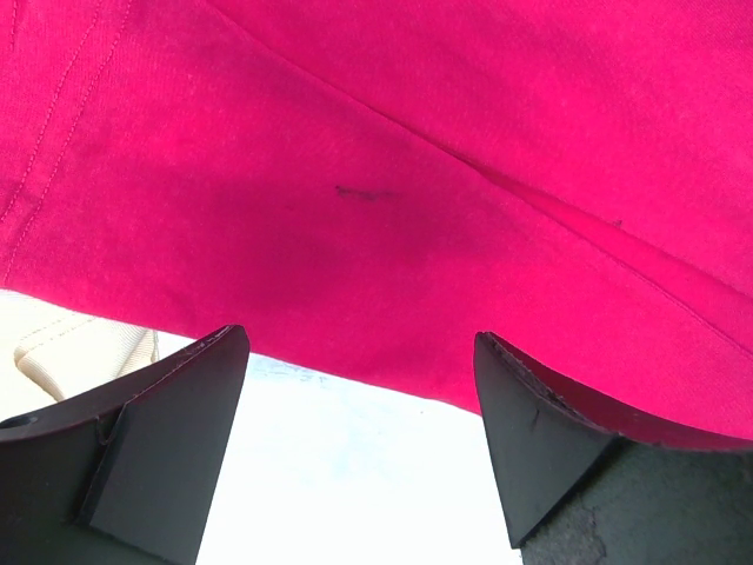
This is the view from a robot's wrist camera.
1. What is the projected distance from the fingertips to the red cloth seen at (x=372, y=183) along the approach direction?
A: 11.1cm
B: 6.0cm
C: 1.8cm
D: 3.3cm
B
2. What lateral offset do the fingertips have to make up to be aligned with the red cloth?
right by 0.3cm
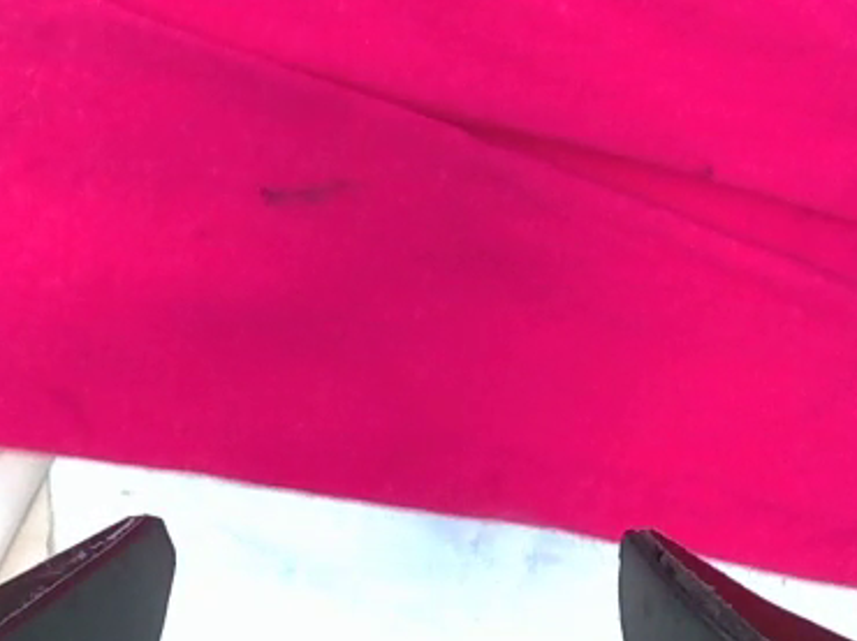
3. What is the projected distance from the fingertips to the red cloth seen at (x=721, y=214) along the approach direction?
A: 6.6cm
B: 13.0cm
B
4. What lateral offset do the fingertips have to make up to be aligned with the red cloth?
A: right by 8.7cm
B: left by 8.7cm
A
